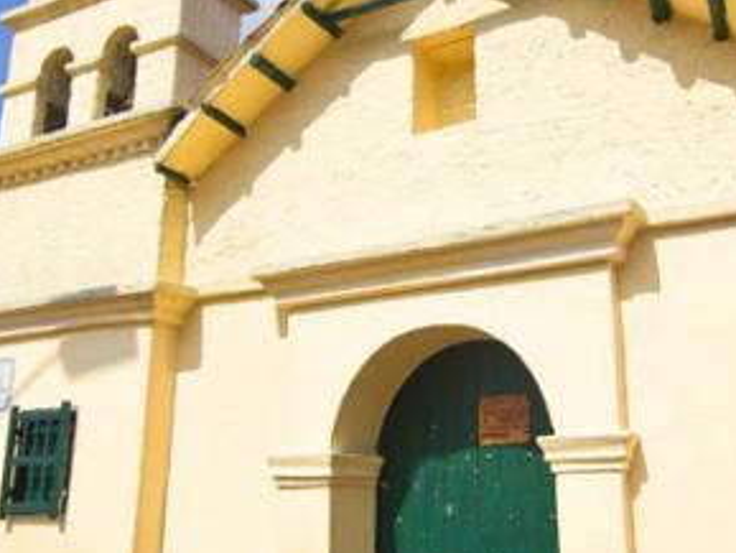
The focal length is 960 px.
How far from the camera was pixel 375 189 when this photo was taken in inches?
262

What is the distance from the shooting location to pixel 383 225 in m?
6.55

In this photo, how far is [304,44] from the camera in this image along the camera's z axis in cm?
710

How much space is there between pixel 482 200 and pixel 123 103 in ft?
11.9

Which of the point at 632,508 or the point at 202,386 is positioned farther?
the point at 202,386

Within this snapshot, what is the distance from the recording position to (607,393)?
5302 mm

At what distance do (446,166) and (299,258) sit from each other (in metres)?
1.23

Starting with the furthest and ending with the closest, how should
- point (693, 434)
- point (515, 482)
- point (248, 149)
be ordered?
point (248, 149), point (515, 482), point (693, 434)

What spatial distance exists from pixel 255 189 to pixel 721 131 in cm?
340

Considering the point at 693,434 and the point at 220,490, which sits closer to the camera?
the point at 693,434

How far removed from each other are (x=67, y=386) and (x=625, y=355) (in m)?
4.19

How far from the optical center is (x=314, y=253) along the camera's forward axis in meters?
6.77

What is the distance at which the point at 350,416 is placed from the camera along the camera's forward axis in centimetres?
642

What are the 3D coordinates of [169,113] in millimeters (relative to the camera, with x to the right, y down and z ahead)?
(-1474, -1241, 7362)

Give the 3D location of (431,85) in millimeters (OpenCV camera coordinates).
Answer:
(475, -1388, 6894)

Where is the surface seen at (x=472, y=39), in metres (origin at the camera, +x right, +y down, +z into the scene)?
(0.74, -1.67, 6.65)

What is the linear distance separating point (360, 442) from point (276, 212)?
5.83 feet

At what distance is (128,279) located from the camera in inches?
290

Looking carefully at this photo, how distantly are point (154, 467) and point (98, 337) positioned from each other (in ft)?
3.57

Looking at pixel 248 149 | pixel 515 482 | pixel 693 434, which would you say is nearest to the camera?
pixel 693 434

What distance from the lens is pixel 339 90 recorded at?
701 centimetres

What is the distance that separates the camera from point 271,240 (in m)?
7.03
